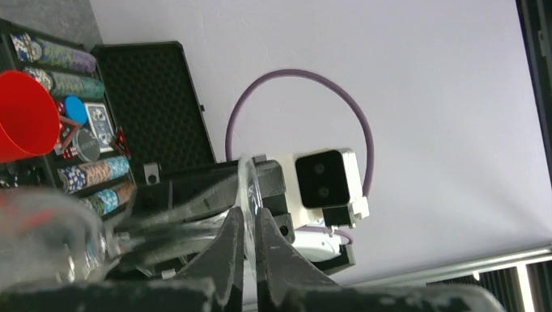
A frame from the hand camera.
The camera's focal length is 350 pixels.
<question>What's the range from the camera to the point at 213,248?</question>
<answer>9.2 centimetres</answer>
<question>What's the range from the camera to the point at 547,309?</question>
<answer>289.2 centimetres</answer>
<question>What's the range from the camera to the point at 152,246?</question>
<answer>16.5 centimetres</answer>
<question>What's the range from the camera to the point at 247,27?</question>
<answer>84.6 centimetres</answer>
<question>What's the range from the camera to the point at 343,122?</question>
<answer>85.7 centimetres</answer>
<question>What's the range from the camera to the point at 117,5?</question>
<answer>86.3 centimetres</answer>
